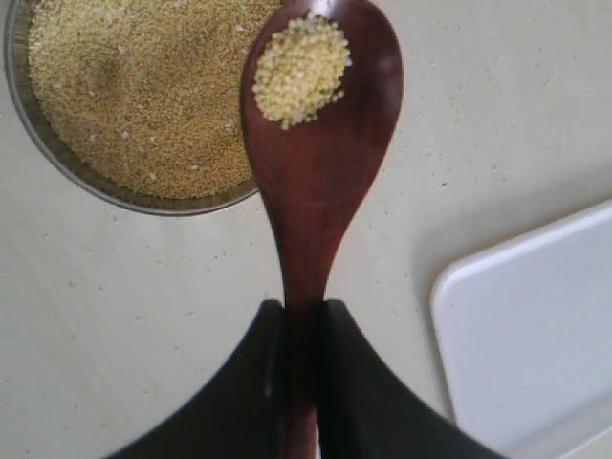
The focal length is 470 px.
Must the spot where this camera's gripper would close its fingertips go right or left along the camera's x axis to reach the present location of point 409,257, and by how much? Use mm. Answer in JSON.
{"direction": "right", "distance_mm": 77}

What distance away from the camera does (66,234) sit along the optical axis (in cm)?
26.5

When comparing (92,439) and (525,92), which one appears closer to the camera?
(92,439)

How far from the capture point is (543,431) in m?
0.396

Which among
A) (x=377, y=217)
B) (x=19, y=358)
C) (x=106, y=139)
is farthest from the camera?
(x=377, y=217)

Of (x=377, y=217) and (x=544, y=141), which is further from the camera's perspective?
(x=544, y=141)

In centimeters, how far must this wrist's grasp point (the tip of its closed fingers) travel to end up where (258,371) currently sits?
3.9

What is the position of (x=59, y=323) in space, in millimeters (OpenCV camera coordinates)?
(-138, 65, 269)

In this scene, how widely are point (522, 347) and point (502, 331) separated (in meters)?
0.026

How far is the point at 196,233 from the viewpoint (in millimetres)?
288

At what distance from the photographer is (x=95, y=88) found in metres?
0.231

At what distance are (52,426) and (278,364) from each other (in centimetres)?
25.4

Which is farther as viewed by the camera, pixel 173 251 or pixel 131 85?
pixel 173 251

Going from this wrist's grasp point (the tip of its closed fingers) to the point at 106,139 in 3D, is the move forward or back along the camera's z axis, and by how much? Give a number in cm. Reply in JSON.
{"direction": "forward", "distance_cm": 10.8}

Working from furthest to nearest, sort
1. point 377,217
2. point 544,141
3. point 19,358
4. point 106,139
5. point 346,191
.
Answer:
1. point 544,141
2. point 377,217
3. point 19,358
4. point 106,139
5. point 346,191

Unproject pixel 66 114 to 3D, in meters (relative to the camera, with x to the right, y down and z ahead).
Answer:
(-0.109, -0.044, 0.219)

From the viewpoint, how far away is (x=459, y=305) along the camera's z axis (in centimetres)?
35.7

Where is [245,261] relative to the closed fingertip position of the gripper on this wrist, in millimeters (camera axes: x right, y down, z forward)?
(-37, 1, 180)

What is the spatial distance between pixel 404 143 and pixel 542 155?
0.403 ft

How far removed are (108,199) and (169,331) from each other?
0.368ft

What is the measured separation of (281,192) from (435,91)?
261mm

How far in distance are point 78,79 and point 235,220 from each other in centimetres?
11.7

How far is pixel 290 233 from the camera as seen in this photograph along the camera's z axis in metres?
0.105

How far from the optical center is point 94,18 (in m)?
0.222

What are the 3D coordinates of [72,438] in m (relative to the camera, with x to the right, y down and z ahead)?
(-0.136, 0.134, 0.278)

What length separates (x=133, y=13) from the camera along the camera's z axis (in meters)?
0.229

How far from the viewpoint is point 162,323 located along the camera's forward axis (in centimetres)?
28.8
